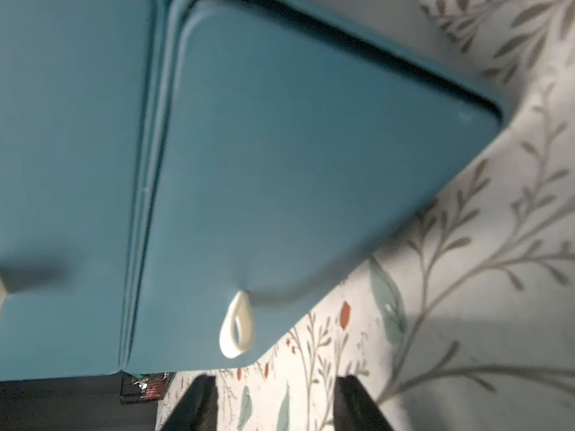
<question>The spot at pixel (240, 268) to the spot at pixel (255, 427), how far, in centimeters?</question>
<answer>About 13.4 centimeters apart.</answer>
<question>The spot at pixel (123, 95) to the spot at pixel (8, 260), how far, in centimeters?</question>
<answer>About 6.0 centimeters apart.</answer>
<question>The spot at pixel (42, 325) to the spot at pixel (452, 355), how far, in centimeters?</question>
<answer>About 13.2 centimeters apart.</answer>
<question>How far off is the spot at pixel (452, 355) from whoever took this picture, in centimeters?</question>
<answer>Maybe 8.1 centimeters.</answer>
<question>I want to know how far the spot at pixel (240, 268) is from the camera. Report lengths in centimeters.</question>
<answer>I'd estimate 10.1 centimeters.</answer>
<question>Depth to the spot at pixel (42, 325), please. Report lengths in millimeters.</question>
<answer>I'd estimate 111 millimeters.</answer>
